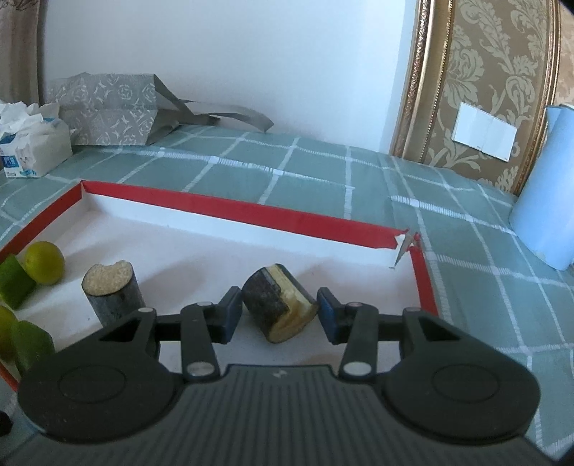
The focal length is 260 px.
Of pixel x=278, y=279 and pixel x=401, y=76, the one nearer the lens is pixel x=278, y=279.
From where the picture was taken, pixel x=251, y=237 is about 217 mm away.
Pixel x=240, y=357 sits 141 mm from the camera.
